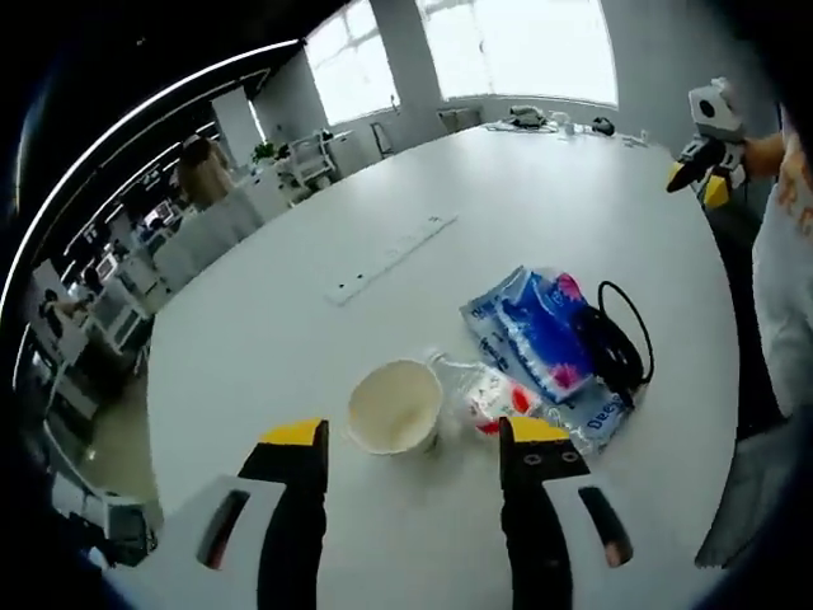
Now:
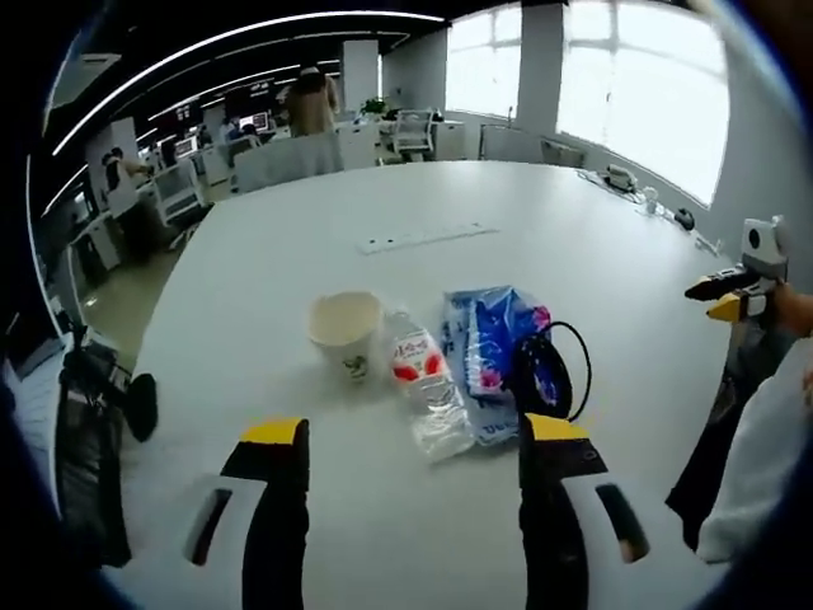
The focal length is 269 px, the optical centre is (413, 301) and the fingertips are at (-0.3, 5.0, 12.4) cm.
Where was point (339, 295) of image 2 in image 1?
[368, 377]
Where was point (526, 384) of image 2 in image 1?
[606, 360]
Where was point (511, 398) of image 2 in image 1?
[597, 382]
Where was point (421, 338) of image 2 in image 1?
[486, 377]
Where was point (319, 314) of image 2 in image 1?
[359, 410]
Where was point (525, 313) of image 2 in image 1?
[552, 289]
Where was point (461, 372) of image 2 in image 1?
[535, 385]
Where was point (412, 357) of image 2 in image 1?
[495, 405]
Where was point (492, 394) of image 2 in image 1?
[577, 389]
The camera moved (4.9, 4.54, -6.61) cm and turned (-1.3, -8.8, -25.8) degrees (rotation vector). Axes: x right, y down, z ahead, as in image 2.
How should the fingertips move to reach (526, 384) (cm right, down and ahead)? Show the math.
Same point in image 1: (606, 360)
Lens distortion: too large to triangulate
Estimated depth ≈ 21.6 cm
Right of the camera ≈ 10.0 cm
Down from the camera ≈ 7.3 cm
From the fingertips = (right, down, depth) − fingertips = (10.0, 7.3, 21.6) − (-0.3, 5.0, 12.4) = (10.3, 2.3, 9.2) cm
Is that point where the fingertips would close? no
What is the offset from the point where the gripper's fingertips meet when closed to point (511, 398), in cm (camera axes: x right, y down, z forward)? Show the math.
Same point in image 1: (597, 382)
Lens distortion: too large to triangulate
Estimated depth ≈ 25.3 cm
Right of the camera ≈ 10.1 cm
Down from the camera ≈ 10.0 cm
From the fingertips = (right, down, depth) − fingertips = (10.1, 10.0, 25.3) − (-0.3, 5.0, 12.4) = (10.4, 5.0, 12.9) cm
Is that point where the fingertips would close? no
